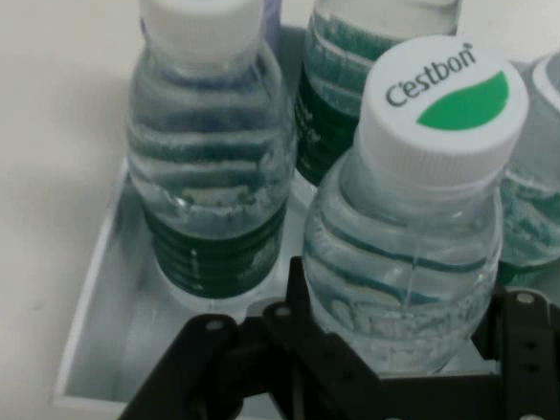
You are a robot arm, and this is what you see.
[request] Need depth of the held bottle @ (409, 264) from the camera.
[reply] 14.2 centimeters
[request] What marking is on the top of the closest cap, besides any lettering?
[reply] There is a green leaf-like shape on the cap.
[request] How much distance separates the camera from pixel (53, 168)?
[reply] 33.3 centimeters
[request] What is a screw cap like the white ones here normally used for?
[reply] It is used to seal a container so that the contents don't spill.
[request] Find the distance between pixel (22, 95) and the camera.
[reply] 35.6 centimeters
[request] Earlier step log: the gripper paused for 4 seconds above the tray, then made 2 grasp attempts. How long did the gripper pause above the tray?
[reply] 4 seconds
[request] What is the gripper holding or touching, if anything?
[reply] The black gripper appears to be holding the clear bottle in front.
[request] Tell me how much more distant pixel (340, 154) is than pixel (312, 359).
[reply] 15.5 centimeters
